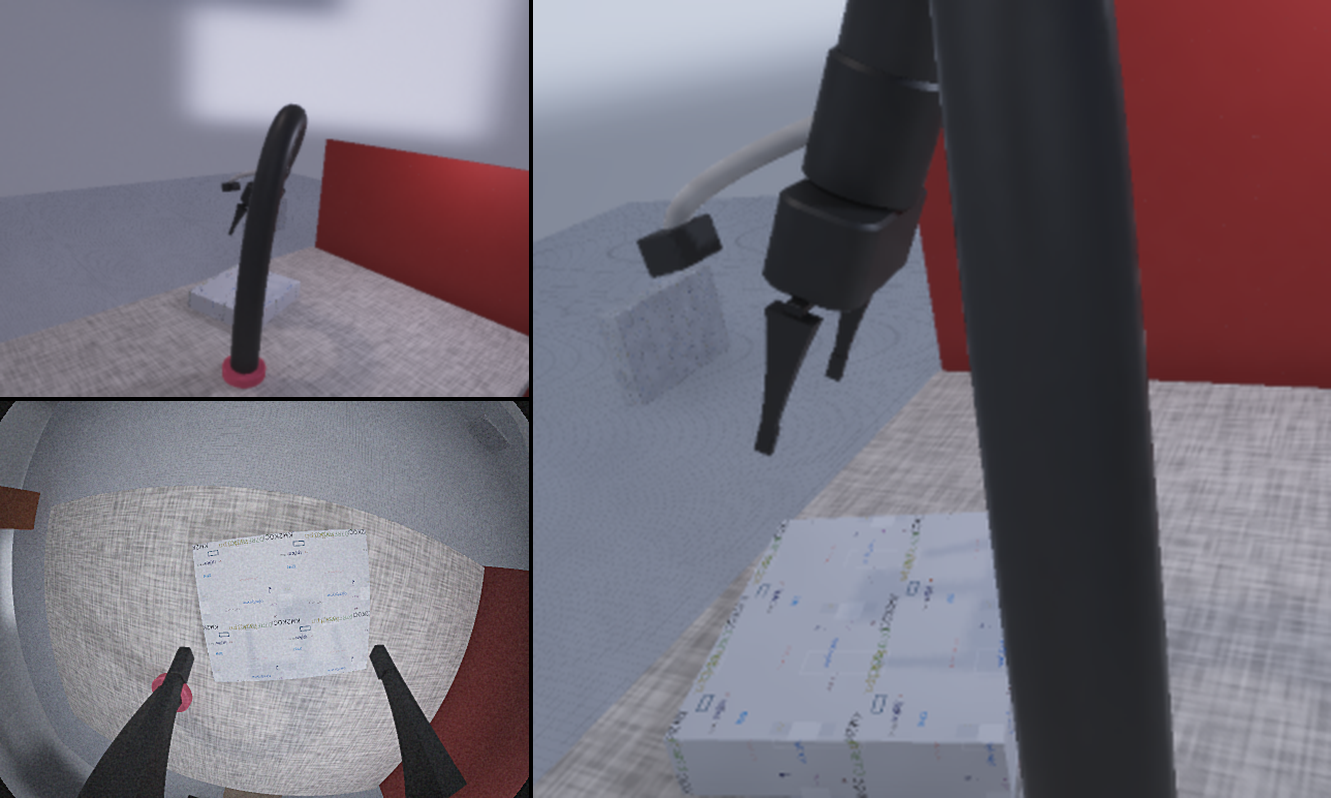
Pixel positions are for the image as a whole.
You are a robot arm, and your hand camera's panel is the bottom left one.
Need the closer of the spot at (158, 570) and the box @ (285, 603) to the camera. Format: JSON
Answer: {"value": "box @ (285, 603)"}
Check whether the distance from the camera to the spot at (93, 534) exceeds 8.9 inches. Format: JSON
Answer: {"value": true}
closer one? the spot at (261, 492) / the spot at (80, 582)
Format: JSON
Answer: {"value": "spot at (261, 492)"}
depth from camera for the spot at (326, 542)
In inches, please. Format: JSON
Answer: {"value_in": 9.5}
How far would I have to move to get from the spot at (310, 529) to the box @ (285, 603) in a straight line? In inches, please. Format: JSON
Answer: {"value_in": 4.9}
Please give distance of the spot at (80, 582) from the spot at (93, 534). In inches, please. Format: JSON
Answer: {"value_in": 4.8}
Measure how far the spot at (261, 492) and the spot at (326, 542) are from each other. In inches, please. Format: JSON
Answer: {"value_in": 5.2}
